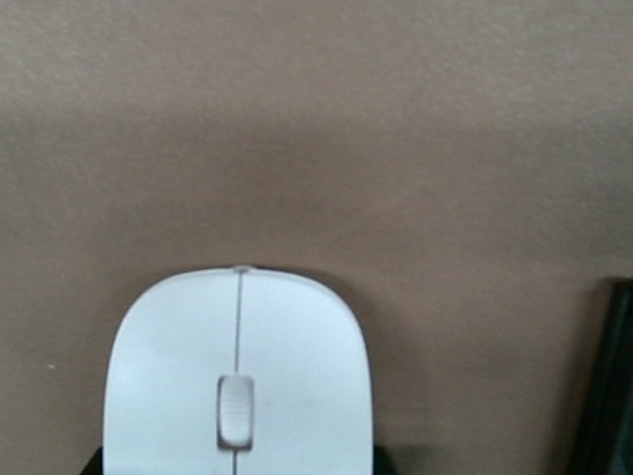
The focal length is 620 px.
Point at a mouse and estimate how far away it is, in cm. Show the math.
Location: (237, 445)
Edges: (103, 455), (370, 455)
Apparent size = 370 - 103 = 267 px
Actual size: about 5.4 cm
Distance = focal length * actual size / apparent size = 620 * 5.4 / 267 = 12.5 cm
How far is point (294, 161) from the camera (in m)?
0.131
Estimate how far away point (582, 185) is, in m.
0.128
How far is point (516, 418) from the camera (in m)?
0.141
